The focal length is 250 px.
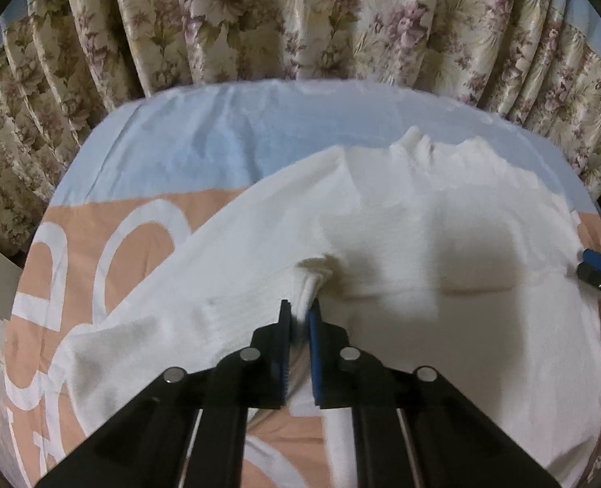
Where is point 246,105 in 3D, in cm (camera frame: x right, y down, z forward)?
(-6.9, -17.8, 27.9)

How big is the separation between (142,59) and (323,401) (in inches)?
25.77

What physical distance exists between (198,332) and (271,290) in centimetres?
5.1

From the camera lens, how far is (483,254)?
6.86 inches

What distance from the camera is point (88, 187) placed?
210 mm

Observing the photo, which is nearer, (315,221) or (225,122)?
(315,221)

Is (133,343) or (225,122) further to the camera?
(225,122)

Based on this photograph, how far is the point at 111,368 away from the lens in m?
0.105

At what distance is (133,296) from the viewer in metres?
0.153

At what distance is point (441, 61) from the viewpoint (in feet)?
1.441

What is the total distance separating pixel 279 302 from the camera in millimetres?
144

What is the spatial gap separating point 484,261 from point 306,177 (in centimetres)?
17.1

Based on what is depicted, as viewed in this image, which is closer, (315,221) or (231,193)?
(315,221)

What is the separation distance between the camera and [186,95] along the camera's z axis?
11.39 inches

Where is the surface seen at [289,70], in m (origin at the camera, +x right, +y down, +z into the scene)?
(-0.024, -0.408, 0.484)

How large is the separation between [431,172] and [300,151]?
0.455 feet

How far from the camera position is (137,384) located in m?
0.104

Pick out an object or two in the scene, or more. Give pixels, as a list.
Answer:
- pale blue band (200, 149)
